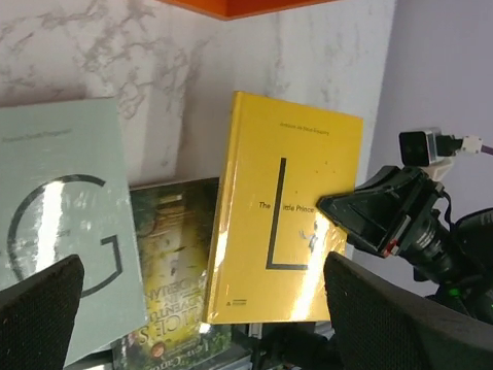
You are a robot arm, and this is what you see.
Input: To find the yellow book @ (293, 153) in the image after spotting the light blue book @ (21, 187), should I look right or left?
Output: right
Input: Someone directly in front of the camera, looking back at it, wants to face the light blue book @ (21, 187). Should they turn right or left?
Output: right
